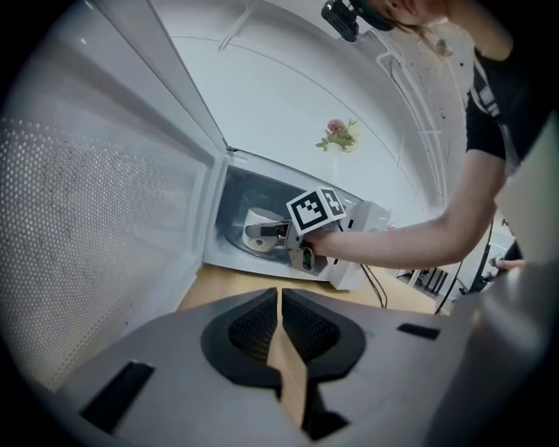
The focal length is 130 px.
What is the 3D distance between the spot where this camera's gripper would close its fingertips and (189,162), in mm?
160

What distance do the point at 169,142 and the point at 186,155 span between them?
3.5 centimetres

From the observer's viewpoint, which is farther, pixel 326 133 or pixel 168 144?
pixel 326 133

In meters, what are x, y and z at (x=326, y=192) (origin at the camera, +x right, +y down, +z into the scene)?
(0.085, -0.054, 0.222)

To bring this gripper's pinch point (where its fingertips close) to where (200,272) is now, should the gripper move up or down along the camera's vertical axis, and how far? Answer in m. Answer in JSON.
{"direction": "down", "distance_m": 0.052}

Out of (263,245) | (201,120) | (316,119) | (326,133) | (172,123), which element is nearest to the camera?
(172,123)

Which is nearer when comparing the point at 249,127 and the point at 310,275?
the point at 310,275

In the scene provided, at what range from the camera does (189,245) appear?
18.7 centimetres

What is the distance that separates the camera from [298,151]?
0.988m

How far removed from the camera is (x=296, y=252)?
0.843ft

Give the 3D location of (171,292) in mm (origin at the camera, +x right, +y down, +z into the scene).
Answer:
(-141, 92, 135)

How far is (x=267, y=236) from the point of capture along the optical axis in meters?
0.261

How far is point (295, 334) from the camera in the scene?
83mm

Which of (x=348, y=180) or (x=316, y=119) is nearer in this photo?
(x=316, y=119)

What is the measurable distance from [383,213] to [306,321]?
13.85 inches

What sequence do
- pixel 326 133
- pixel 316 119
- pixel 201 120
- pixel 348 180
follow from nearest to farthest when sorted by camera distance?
pixel 201 120 → pixel 326 133 → pixel 316 119 → pixel 348 180

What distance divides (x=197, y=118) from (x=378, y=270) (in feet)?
3.041

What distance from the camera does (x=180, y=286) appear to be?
0.158 metres

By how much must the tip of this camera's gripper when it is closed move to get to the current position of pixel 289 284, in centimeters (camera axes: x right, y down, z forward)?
(2.1, 10.0, 20.2)

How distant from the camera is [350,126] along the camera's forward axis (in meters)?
0.372

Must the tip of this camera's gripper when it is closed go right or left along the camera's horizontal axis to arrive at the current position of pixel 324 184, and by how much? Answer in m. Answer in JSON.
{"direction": "right", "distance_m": 0.094}

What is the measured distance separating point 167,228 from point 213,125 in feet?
0.418

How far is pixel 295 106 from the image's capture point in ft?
2.883

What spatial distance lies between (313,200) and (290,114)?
107.3 centimetres

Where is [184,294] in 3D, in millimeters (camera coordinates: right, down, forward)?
(-148, 114, 169)

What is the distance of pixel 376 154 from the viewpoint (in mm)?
1357

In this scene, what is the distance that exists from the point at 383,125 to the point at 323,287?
2306 millimetres
